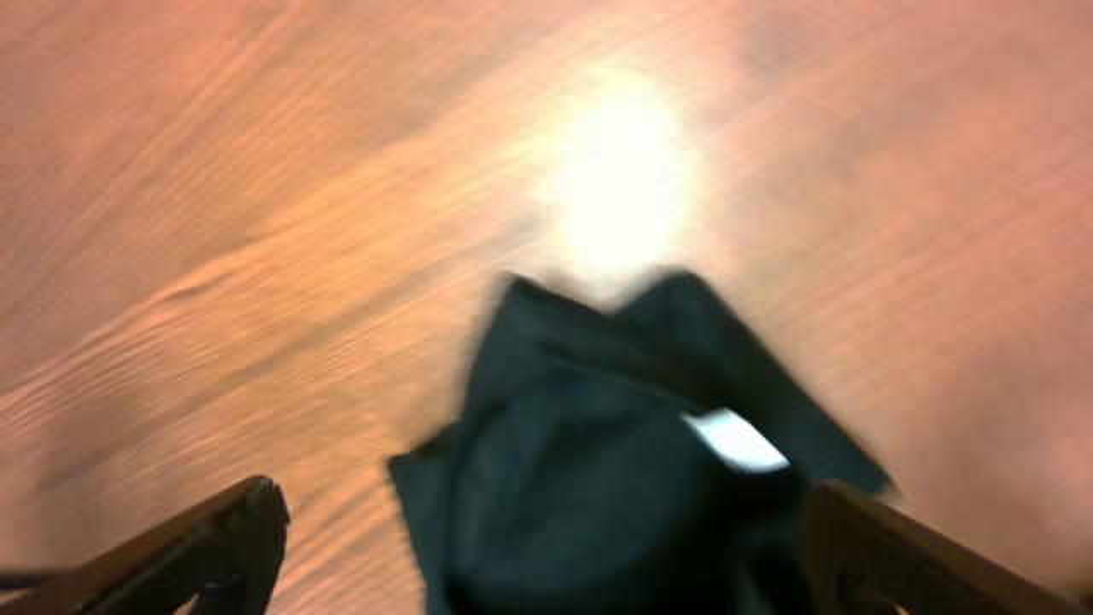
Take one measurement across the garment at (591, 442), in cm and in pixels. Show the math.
Real size ≈ 23.7 cm
Edge pixels: (422, 444), (851, 441)
Apparent size = √((851 - 422)² + (444 - 441)²) = 429 px
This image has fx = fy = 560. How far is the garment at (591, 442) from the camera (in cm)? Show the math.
Depth = focal length · real size / apparent size = 560 · 23.7 / 429 = 30.9 cm
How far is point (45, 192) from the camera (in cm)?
37.6
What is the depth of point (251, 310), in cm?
34.9
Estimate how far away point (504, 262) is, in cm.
31.8
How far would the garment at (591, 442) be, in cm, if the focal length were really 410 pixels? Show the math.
Depth = focal length · real size / apparent size = 410 · 23.7 / 429 = 22.7 cm
